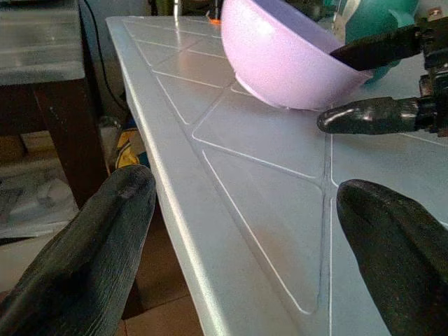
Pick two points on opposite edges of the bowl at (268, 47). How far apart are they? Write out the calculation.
True size ≈ 11.3 cm
Edges: (222, 16), (340, 97)
Apparent size = √((340 - 222)² + (97 - 16)²) = 143 px
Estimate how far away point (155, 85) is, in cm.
29.0
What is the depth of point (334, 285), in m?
0.118
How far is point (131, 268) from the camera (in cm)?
8.0
